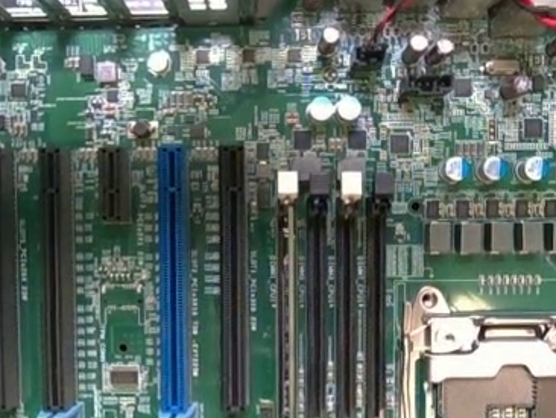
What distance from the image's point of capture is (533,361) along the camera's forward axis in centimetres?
20.5

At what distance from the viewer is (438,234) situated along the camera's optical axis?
206 millimetres

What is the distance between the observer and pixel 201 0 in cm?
19.1

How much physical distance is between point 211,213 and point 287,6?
7.6cm

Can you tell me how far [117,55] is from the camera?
0.210 m

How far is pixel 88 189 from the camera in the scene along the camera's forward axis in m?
0.208

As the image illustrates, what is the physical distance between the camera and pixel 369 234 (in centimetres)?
20.7

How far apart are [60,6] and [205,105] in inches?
2.24

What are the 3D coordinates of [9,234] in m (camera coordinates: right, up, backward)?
(-0.094, -0.009, -0.205)

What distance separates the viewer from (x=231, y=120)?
0.690 feet

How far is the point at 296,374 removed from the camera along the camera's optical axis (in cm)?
20.6

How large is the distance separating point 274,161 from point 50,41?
0.292 ft

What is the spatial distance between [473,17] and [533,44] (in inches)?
0.92

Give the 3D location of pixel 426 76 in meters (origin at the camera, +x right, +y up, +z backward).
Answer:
(0.049, 0.043, -0.202)

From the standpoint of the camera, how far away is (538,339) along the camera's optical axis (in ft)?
0.676

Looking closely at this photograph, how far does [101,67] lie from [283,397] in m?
0.131

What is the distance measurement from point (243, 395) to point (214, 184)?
7.4 centimetres

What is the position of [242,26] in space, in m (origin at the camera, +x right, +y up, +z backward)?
(-0.013, 0.063, -0.212)
